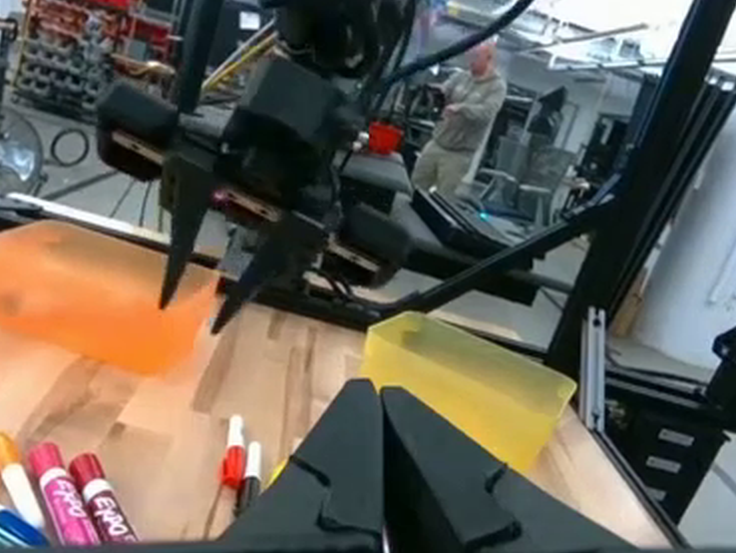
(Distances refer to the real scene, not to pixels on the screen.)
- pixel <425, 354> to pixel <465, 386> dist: 14.0 cm
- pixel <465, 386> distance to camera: 53.2 cm
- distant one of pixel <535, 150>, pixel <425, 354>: pixel <535, 150>
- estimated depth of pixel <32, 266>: 49.0 cm
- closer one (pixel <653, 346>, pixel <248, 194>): pixel <248, 194>
